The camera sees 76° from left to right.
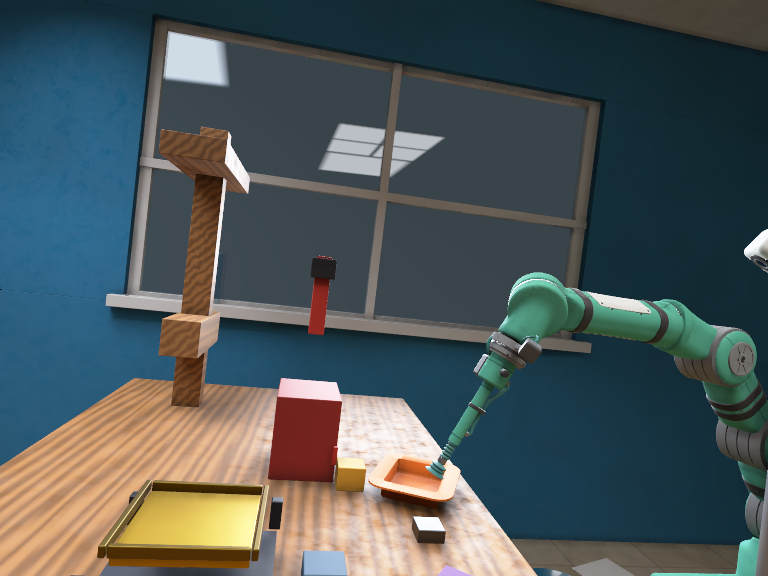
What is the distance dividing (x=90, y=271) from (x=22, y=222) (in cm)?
33.1

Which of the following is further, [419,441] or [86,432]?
[419,441]

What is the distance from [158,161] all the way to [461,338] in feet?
5.223

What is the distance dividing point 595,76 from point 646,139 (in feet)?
1.366

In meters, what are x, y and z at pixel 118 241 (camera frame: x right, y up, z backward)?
(-1.150, 0.201, -2.140)

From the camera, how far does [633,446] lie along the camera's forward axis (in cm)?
258.6

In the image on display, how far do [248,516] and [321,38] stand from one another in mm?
2129

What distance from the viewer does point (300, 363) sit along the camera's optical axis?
2289 millimetres

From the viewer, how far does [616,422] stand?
256.4 centimetres

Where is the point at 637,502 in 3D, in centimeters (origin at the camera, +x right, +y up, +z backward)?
(133.6, -113.0, -260.3)

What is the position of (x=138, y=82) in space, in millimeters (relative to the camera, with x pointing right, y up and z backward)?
(-1057, 885, -2127)

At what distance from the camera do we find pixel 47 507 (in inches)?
33.34

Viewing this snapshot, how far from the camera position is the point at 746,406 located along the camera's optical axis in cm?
87.4

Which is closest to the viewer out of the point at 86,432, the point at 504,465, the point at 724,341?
the point at 724,341

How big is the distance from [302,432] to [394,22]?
6.518 feet

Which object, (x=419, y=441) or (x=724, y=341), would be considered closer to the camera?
(x=724, y=341)

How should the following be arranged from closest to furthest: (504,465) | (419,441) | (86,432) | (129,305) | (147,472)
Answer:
1. (147,472)
2. (86,432)
3. (419,441)
4. (129,305)
5. (504,465)

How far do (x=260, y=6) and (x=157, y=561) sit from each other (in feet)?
7.449

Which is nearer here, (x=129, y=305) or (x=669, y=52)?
(x=129, y=305)

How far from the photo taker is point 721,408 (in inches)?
35.43

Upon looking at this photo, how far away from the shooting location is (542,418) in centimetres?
249.6

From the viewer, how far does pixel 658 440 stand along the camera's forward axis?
2.608 metres

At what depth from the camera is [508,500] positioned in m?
2.484
